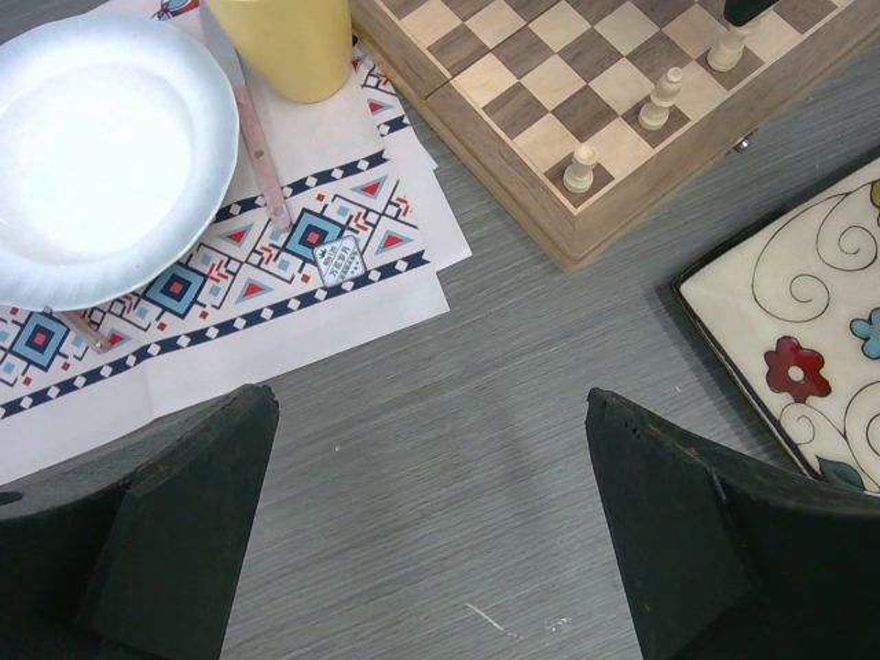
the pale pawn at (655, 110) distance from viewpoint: 31.6 cm.
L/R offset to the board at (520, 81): Right 5.6 cm.
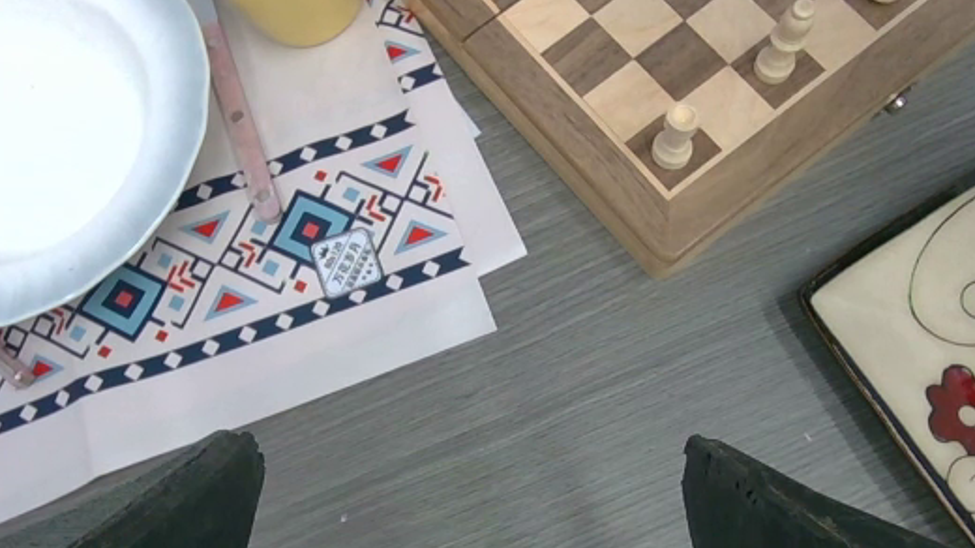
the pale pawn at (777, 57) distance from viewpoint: 31.6 cm.
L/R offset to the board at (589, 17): Right 5.4 cm.
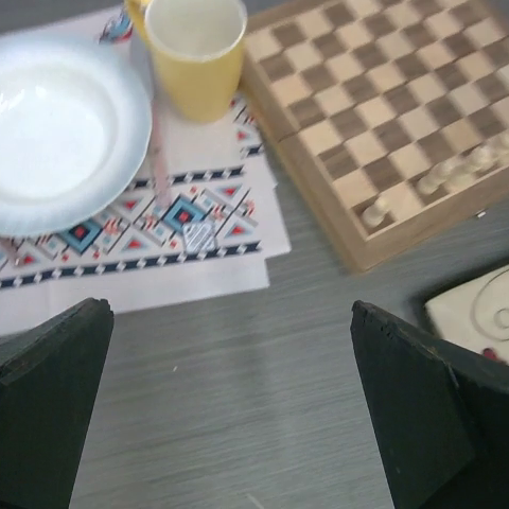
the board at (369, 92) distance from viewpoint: 40.4 cm.
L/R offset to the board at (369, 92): Right 13.3 cm.
